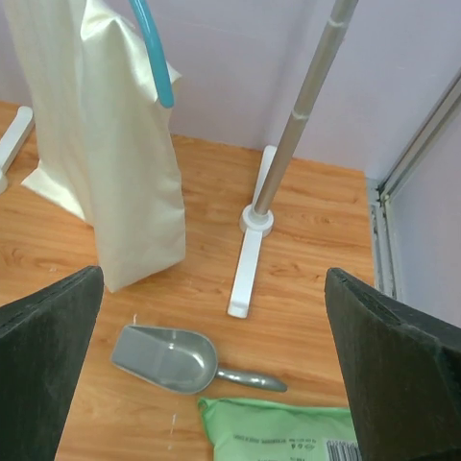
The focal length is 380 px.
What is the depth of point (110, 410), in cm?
47.8
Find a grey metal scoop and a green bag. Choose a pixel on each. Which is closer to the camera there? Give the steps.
Grey metal scoop: at (175, 359), depth: about 49.6 cm
Green bag: at (247, 429), depth: about 43.8 cm
Depths: 43.8 < 49.6
Answer: green bag
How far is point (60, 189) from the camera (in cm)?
65.6
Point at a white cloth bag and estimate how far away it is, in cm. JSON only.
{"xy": [109, 168], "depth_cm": 37.2}
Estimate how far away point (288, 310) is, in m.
0.591
